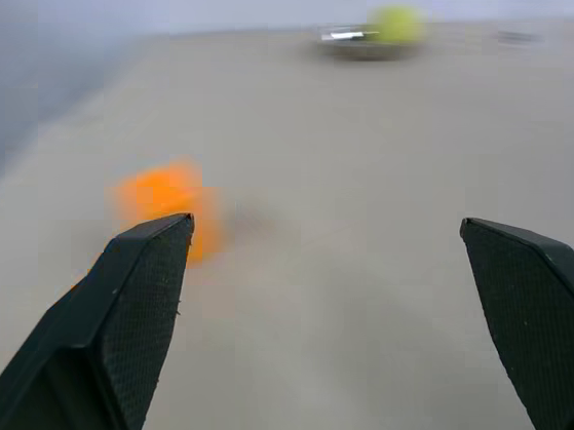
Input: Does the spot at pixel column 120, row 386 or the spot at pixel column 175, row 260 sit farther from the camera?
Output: spot at pixel column 175, row 260
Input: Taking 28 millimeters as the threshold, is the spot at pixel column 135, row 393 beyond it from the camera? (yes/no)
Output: Yes.
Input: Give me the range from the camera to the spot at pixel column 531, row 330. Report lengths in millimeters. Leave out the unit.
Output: 73
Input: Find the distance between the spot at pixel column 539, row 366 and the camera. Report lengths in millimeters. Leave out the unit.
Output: 70
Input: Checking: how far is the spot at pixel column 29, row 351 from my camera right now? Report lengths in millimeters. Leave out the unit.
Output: 58
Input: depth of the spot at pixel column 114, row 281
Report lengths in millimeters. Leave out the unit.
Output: 66
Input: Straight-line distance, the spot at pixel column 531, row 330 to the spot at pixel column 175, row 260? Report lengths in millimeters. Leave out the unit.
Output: 73
